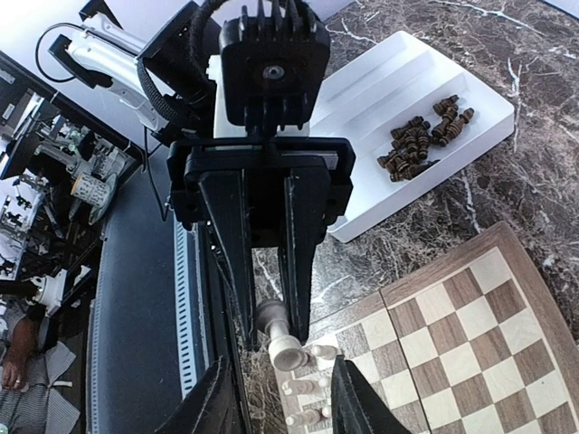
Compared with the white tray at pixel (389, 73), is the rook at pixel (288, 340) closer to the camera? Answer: yes
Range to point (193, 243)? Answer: 21.7 in
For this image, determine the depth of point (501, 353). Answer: 7.7 in
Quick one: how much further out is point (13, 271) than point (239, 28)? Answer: 84.7 in
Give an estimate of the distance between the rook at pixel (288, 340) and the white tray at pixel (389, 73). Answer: 18.1 in
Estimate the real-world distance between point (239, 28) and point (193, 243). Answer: 19.8 in
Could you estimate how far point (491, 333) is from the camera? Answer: 8.2 in
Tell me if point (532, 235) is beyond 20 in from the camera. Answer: no
